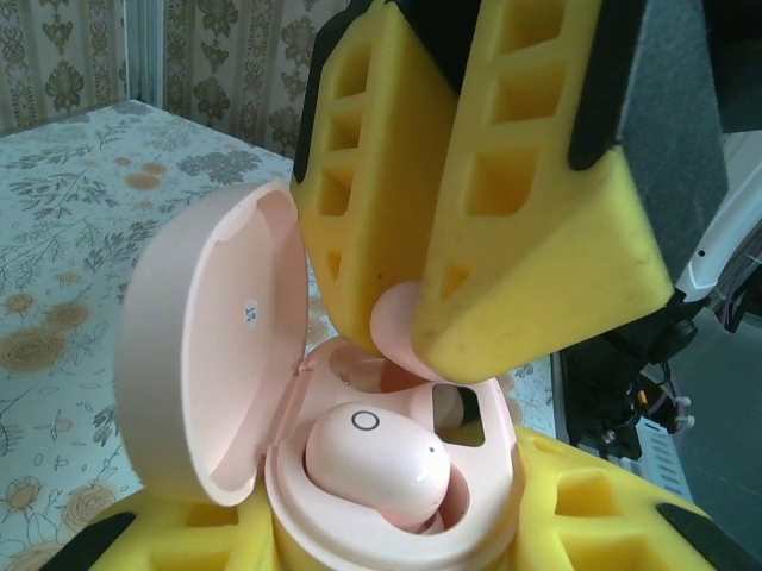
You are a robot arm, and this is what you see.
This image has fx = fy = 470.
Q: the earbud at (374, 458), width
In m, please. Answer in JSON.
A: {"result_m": 0.014}
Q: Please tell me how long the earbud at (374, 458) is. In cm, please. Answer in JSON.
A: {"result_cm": 2.0}
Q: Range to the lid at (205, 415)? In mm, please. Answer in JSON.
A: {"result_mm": 59}
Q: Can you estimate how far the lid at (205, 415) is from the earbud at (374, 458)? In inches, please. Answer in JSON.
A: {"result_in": 0.9}
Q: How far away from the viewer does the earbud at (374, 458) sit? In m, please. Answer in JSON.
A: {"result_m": 0.062}
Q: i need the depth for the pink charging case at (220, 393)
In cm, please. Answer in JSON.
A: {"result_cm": 6.5}
